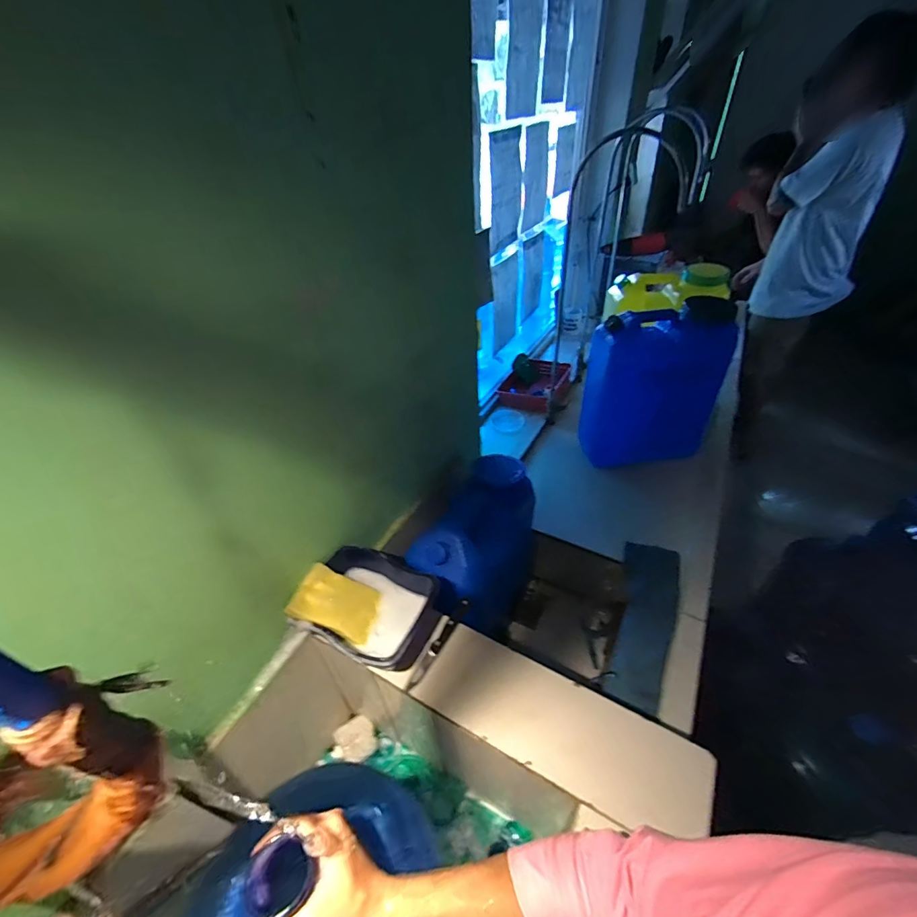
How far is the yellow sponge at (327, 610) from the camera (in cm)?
67.6
